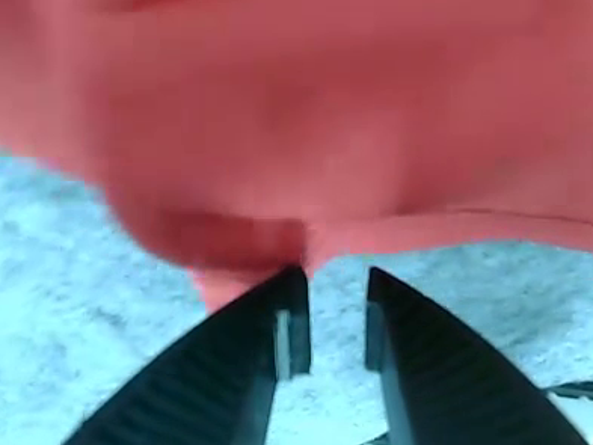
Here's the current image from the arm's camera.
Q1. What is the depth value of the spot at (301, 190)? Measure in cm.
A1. 12.5

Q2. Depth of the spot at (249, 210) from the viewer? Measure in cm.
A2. 12.9

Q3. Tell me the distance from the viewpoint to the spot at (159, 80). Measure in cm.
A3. 10.5

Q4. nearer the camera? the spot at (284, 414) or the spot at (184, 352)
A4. spot at (184, 352)

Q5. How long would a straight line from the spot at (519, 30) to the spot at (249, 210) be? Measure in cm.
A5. 5.8

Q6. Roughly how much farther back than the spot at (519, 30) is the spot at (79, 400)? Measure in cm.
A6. 8.4

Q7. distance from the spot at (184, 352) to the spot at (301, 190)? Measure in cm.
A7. 3.6

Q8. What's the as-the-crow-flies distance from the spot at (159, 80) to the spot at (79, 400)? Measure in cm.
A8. 11.7

